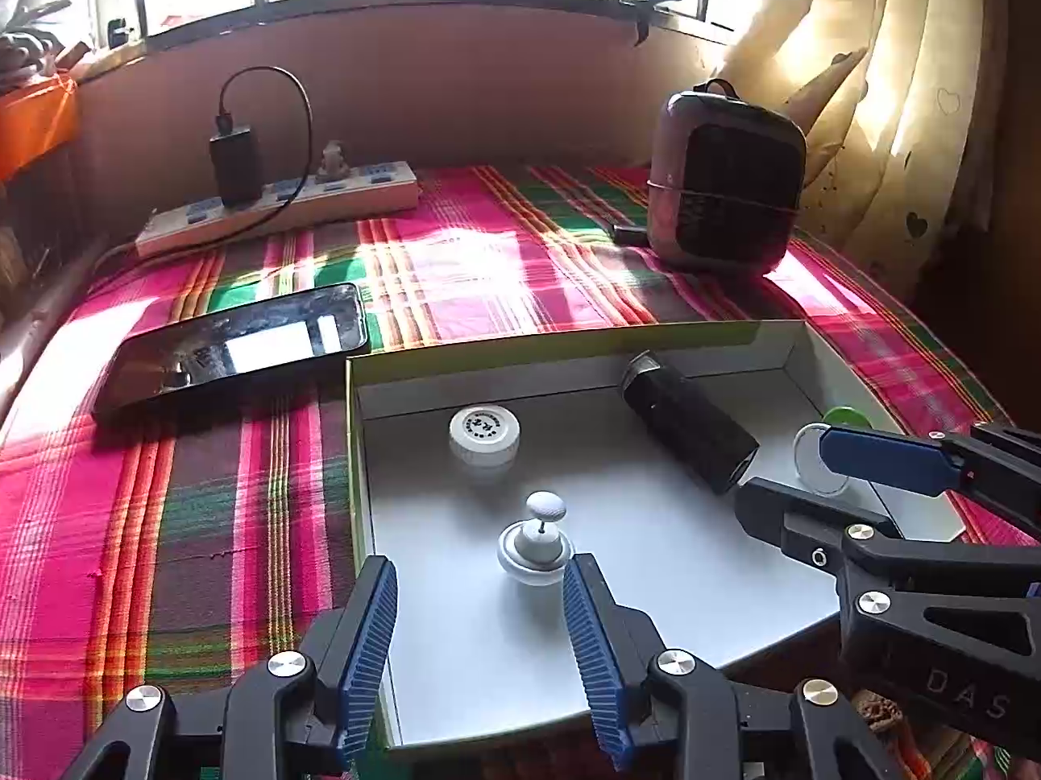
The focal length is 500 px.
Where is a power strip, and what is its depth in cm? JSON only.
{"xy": [372, 188], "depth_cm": 37.2}
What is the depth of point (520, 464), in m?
0.201
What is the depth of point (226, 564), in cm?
16.9
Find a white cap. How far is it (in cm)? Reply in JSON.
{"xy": [484, 431], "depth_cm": 18.8}
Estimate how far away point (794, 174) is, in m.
0.260
